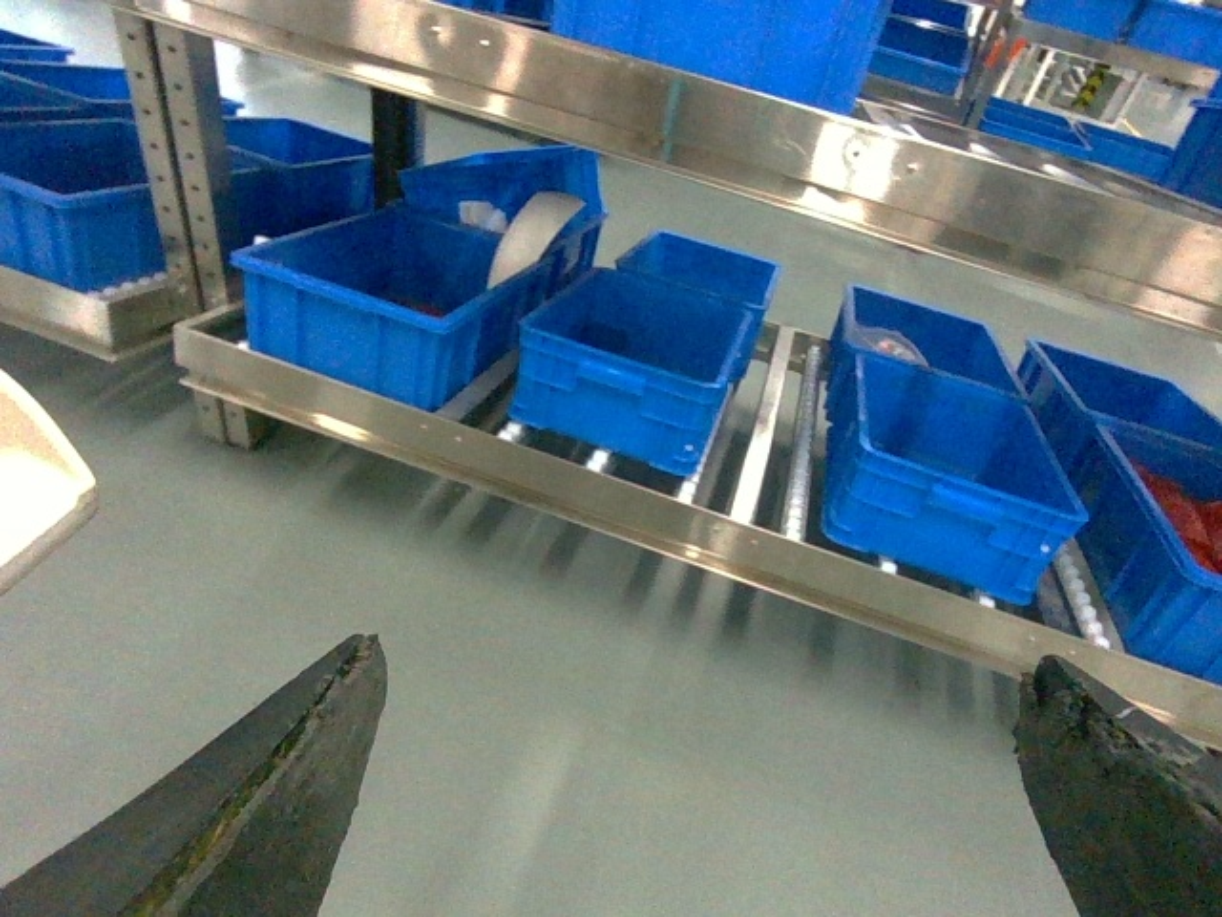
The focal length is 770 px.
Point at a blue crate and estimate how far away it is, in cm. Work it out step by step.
Location: (625, 371)
Opposite edges: (522, 327), (724, 395)
Size in the image = √((724 − 522)² + (395 − 327)²) = 213 px
True size ≈ 32.3 cm
Depth = focal length × true size ÷ size in the image = 770 × 32.3 ÷ 213 = 116.8 cm
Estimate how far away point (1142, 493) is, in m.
1.135
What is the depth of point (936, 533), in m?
1.061
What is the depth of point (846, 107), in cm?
77.6
